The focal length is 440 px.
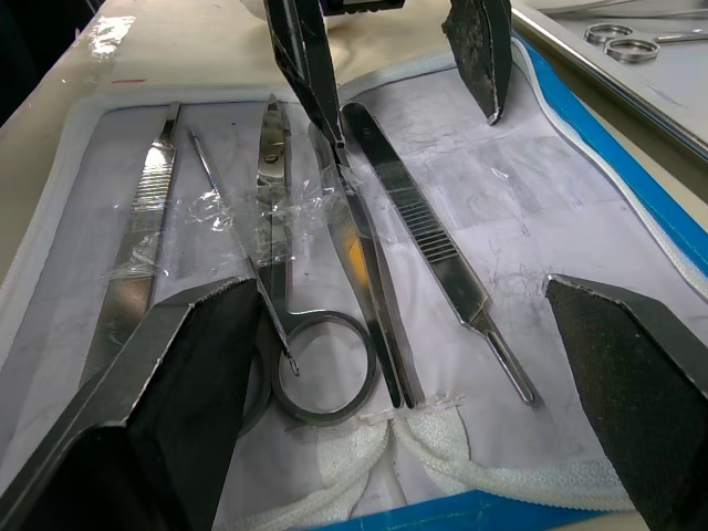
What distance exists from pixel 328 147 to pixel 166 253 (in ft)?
0.207

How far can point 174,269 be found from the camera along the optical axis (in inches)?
4.52

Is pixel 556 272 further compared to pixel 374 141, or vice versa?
pixel 374 141

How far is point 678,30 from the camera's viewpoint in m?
0.256

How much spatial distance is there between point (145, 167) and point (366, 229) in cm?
8.0

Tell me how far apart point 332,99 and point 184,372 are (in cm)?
10.3

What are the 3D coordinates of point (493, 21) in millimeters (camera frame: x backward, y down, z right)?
(-148, -83, 48)

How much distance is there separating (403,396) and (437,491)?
0.064 ft

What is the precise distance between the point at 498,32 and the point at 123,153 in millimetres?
137

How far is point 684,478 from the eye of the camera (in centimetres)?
6.1

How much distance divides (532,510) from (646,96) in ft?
0.538

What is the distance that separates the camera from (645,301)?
0.238 ft

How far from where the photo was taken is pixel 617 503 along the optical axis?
7.6 cm

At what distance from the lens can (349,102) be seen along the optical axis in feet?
0.557

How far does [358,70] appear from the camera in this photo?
0.206 m

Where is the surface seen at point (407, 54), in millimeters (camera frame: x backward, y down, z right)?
(-216, -104, 27)

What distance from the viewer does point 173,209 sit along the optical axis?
131 millimetres

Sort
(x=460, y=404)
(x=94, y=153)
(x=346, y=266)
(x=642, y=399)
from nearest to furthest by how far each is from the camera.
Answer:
(x=642, y=399)
(x=460, y=404)
(x=346, y=266)
(x=94, y=153)

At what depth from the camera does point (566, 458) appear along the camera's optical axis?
0.270 feet

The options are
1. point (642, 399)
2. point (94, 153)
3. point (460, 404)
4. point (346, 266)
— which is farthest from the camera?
point (94, 153)

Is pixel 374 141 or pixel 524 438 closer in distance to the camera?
pixel 524 438

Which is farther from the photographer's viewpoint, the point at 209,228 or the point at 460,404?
the point at 209,228

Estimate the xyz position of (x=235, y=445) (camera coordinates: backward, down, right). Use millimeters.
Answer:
(-85, 36, -24)
